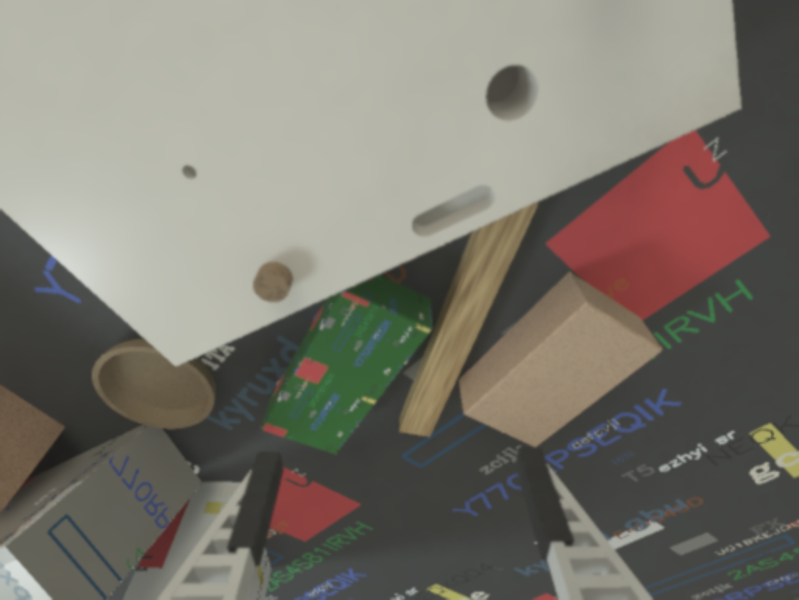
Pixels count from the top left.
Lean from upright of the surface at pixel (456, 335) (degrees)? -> 90°
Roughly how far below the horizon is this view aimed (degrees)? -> 55°
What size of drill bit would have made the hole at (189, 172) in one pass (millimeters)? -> 4 millimeters
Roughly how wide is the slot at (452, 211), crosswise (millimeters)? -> 9 millimeters
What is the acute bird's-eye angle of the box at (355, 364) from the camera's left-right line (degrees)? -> 61°
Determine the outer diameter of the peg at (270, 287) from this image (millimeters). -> 12 millimeters
